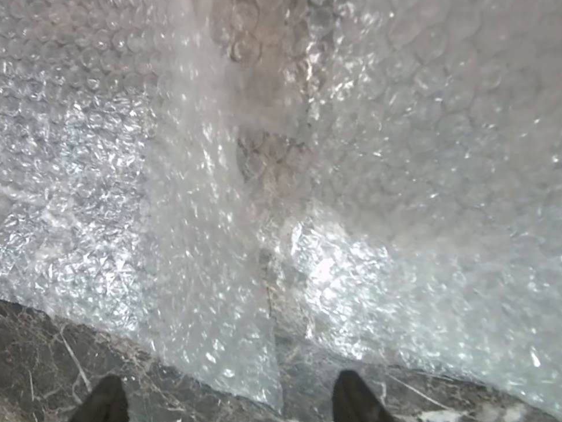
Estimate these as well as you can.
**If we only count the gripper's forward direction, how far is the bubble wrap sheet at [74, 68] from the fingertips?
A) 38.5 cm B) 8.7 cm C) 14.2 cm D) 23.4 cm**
C

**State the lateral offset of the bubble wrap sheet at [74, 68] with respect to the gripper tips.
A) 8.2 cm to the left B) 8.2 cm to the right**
A

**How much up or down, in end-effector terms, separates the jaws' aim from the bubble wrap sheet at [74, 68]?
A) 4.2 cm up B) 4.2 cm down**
A

